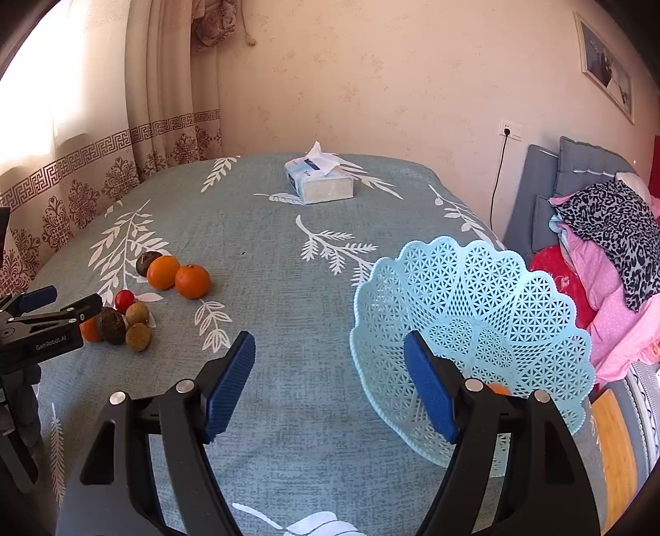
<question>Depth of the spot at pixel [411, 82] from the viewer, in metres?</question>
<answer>0.905 metres</answer>
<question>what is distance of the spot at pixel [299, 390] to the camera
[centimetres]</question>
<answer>17.4 centimetres</answer>
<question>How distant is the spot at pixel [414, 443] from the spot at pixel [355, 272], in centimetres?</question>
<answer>20.3 centimetres</answer>
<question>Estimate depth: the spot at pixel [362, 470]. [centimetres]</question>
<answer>12.3 centimetres</answer>
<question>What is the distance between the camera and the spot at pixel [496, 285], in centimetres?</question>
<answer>22.1 centimetres</answer>
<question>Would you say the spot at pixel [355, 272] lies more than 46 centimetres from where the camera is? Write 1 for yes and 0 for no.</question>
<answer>0</answer>
